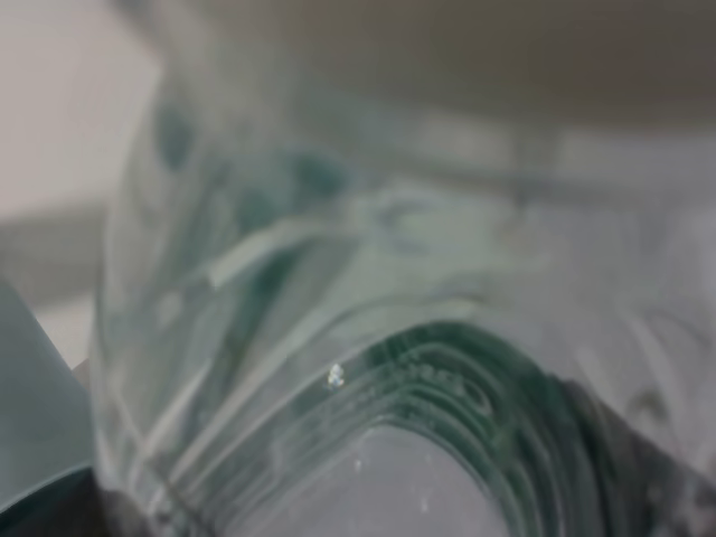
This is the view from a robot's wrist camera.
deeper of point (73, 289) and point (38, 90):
Point (73, 289)
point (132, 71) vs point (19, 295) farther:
Point (19, 295)
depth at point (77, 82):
0.224 m
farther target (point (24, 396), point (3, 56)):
Point (24, 396)
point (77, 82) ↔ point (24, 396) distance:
0.112 m
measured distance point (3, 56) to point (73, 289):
0.120 m
